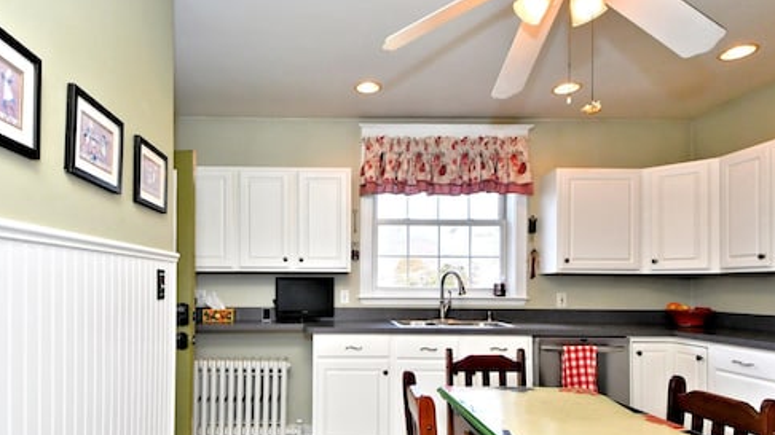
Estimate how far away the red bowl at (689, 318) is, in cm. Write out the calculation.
Edges: (667, 313), (712, 312)
Actual size ≈ 33.7 cm
Size in the image = sqrt((712 - 667)^2 + (313 - 312)^2) = 45 px
Focal length ≈ 490 px
Depth = focal length * actual size / size in the image = 490 * 33.7 / 45 = 367.0 cm
